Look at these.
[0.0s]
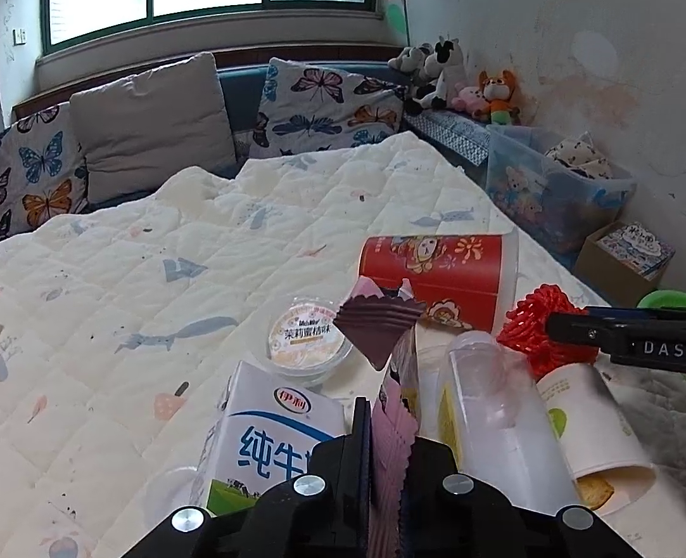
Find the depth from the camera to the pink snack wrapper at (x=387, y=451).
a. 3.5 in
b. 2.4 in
a
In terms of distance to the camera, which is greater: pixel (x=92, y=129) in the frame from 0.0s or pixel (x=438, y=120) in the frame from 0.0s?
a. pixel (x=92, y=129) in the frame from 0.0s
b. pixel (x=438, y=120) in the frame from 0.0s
b
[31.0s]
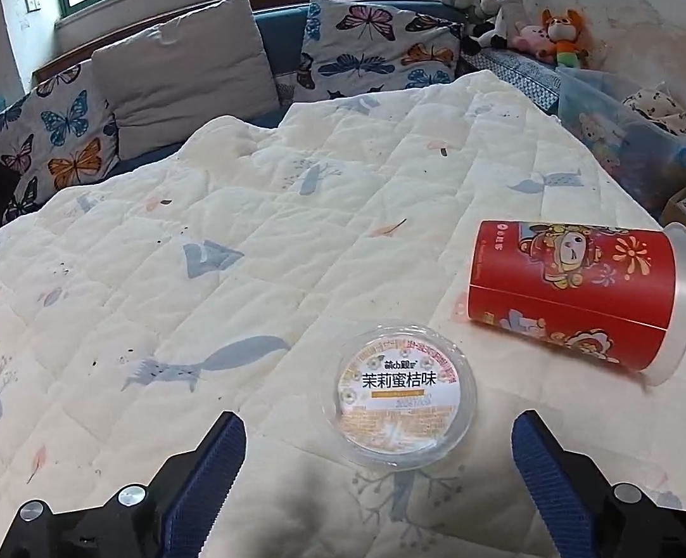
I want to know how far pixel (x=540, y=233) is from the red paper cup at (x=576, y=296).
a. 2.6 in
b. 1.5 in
b
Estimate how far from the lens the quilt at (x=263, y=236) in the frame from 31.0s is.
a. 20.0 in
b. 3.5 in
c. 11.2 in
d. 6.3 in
c
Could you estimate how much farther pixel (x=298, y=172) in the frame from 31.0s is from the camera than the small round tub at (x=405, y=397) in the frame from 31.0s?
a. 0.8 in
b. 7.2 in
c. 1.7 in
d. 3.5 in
b
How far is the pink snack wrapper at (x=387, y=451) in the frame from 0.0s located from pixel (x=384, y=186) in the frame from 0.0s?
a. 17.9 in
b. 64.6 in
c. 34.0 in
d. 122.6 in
a
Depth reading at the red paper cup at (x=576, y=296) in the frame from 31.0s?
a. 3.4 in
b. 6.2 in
b
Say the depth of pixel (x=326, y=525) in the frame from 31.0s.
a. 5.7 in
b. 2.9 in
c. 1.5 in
a
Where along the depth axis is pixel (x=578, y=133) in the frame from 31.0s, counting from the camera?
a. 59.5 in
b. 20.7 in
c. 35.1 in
c
